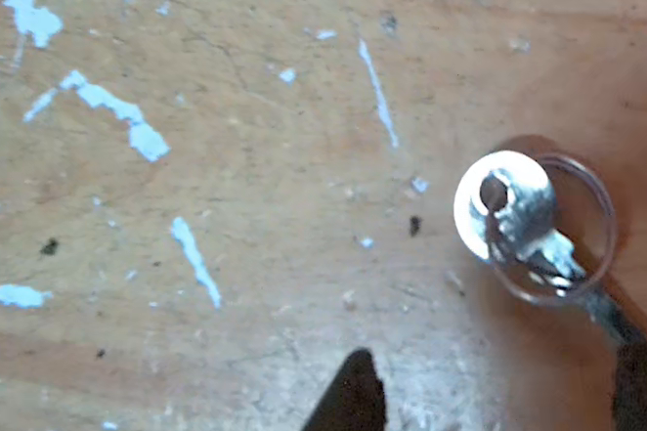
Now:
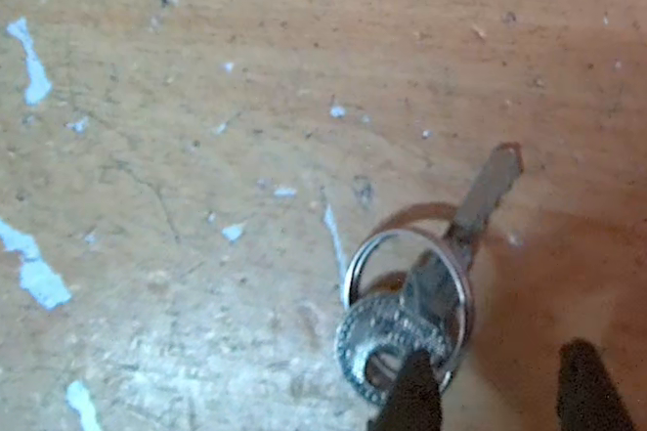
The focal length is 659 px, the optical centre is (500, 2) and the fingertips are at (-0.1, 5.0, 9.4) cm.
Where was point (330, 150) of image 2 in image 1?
out of view
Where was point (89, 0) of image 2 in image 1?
out of view
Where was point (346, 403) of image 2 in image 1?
[392, 205]
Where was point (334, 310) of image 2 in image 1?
[375, 127]
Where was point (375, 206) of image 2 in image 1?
[400, 34]
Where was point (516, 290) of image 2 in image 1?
[527, 87]
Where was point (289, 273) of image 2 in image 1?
[336, 102]
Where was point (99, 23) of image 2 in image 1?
out of view
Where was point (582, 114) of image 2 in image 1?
out of view
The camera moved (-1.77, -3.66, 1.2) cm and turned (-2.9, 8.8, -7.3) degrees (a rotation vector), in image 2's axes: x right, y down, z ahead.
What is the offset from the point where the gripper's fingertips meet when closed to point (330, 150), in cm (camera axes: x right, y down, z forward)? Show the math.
Same point in image 1: out of view, so can't triangulate
Estimated depth ≈ 11.3 cm
Right of the camera = (x - centre x) · depth / focal length = (330 - 500) · 11.3 / 659 = -2.9 cm
Down from the camera = (y - centre y) · depth / focal length = (150 - 2) · 11.3 / 659 = 2.5 cm
Offset = (right, down, depth) - fingertips = (-2.9, 2.5, 11.3) - (-0.1, 5.0, 9.4) = (-2.8, -2.5, 1.9) cm
Would closing now pinch that exact spot? no
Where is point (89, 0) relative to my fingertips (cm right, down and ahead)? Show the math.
Same point in image 1: out of view, so can't triangulate
Estimated depth ≈ 11.9 cm
Right of the camera = (x - centre x) · depth / focal length = (89 - 500) · 11.9 / 659 = -7.4 cm
Down from the camera = (y - centre y) · depth / focal length = (0 - 2) · 11.9 / 659 = 0.0 cm
Offset = (right, down, depth) - fingertips = (-7.4, 0.0, 11.9) - (-0.1, 5.0, 9.4) = (-7.3, -5.0, 2.5) cm
Would closing now pinch that exact spot? no
